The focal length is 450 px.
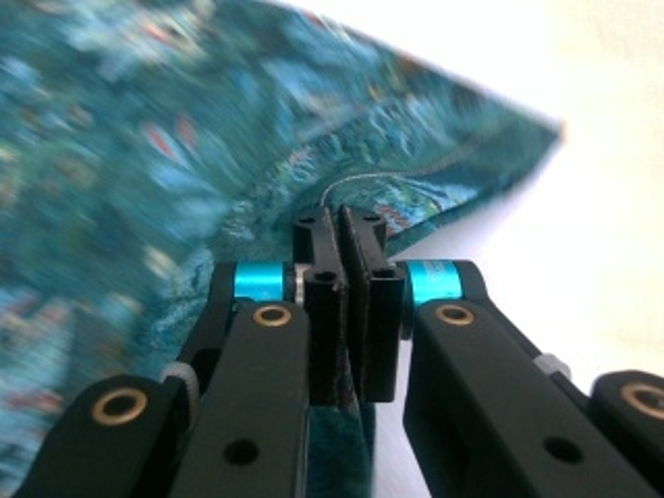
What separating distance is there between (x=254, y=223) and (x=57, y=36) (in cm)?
12.9

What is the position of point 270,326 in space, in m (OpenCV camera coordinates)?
(-0.010, 0.012, 0.071)

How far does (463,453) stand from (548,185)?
15.2cm

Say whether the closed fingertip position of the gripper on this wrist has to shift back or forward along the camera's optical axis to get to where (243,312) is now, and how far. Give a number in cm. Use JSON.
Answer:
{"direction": "back", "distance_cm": 3.9}

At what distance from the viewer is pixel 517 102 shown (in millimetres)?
182

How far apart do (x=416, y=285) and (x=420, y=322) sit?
1.5 cm

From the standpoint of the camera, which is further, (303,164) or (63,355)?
(303,164)

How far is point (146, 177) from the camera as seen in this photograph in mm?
143

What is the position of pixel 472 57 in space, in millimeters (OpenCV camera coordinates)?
(58, -80, 193)

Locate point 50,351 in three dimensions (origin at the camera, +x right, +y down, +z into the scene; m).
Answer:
(-0.077, 0.028, 0.116)

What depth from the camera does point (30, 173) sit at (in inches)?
5.72

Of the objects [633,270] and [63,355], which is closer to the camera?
[63,355]

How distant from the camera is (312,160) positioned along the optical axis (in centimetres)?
15.6

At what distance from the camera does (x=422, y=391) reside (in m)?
0.075

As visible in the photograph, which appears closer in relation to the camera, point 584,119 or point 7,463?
point 7,463

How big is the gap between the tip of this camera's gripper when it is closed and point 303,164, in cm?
5.6

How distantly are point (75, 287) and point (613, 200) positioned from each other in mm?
197

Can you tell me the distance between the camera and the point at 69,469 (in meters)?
0.045

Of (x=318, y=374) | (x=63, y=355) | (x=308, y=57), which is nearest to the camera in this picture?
(x=318, y=374)

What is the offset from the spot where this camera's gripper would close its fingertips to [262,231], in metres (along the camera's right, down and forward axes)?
(-0.020, -0.012, 0.027)

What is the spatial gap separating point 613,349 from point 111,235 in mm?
166

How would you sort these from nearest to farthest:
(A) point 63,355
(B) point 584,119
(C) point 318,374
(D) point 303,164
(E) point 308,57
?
(C) point 318,374
(A) point 63,355
(D) point 303,164
(E) point 308,57
(B) point 584,119

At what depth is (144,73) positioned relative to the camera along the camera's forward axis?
0.169 m

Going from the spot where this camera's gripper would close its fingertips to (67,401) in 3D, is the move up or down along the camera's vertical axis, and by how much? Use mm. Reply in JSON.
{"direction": "down", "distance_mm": 33}

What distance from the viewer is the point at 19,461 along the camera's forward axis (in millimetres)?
103

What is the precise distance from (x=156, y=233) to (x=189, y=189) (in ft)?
0.061

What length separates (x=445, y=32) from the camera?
0.200m
